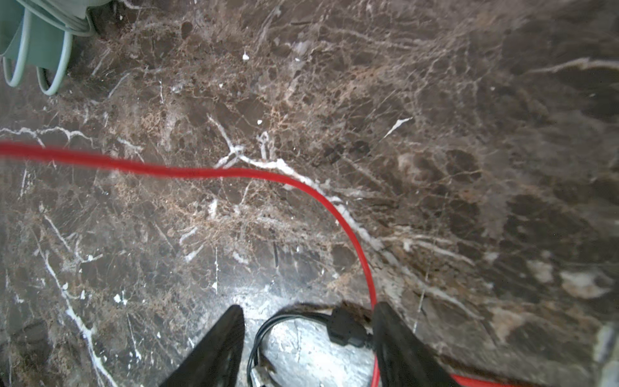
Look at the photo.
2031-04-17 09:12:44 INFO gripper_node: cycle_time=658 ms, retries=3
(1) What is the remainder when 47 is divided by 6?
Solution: The remainder is 5.
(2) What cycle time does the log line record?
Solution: 658 ms
(3) Measure how far the black splitter at [345, 330] and the point at [279, 270] are from each other. Tell me briefly.
Solution: ~56 mm
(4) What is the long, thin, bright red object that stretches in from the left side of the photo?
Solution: A red cable or cord
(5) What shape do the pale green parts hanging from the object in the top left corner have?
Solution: Rounded loops
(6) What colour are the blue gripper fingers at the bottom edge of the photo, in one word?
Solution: Black
